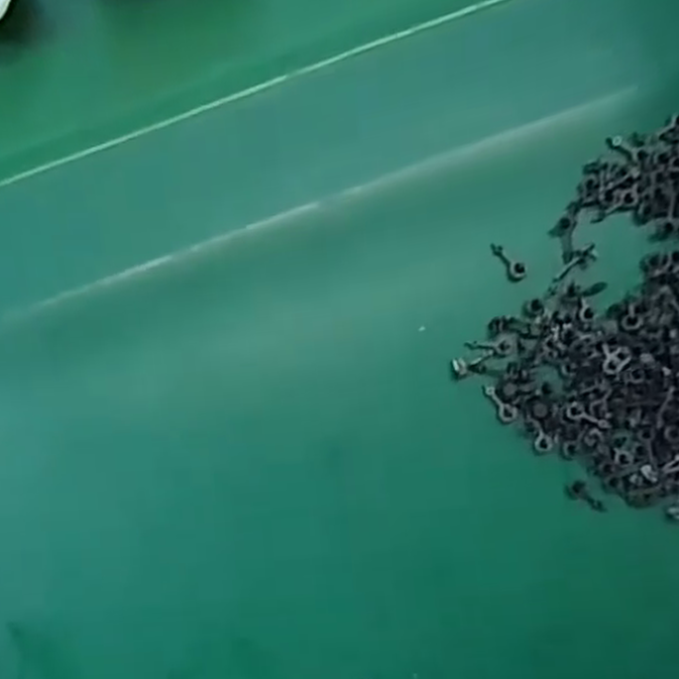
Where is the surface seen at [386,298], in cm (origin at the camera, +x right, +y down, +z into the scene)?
(1.5, -1.2, 30.5)

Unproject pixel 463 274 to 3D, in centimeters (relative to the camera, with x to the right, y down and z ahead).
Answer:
(4.5, -2.1, 31.0)

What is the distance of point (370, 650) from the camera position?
28.3cm

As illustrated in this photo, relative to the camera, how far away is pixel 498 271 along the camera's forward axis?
0.312 metres

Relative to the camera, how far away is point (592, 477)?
0.993 ft

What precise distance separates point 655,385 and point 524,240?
75 millimetres

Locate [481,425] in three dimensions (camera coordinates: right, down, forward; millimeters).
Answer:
(53, 38, 301)

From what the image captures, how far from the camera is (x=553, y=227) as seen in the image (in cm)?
31.9

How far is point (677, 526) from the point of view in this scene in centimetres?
30.4

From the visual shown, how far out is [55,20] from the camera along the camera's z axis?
317 mm

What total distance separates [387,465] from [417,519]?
1.00 inches

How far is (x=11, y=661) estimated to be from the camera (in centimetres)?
26.1

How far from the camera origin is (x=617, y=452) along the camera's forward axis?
0.305 m

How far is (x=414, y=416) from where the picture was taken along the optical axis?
0.300m

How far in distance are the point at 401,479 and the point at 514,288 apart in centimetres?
8.6
